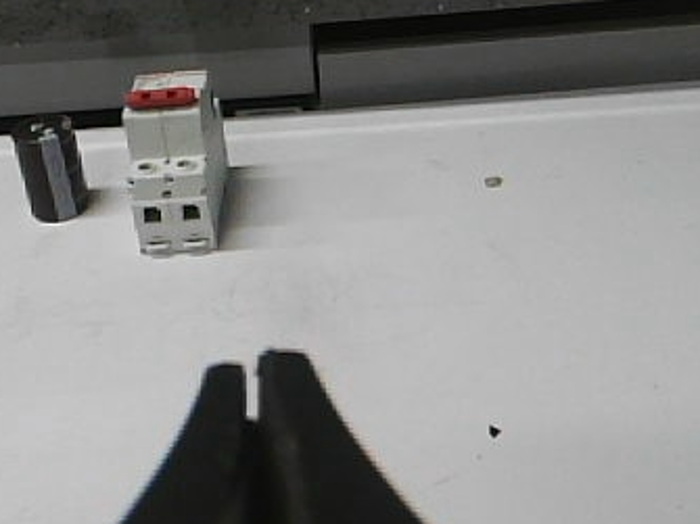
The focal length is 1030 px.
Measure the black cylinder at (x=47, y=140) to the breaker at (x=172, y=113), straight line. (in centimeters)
7.1
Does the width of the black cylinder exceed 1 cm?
yes
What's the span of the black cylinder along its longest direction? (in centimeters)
5.0
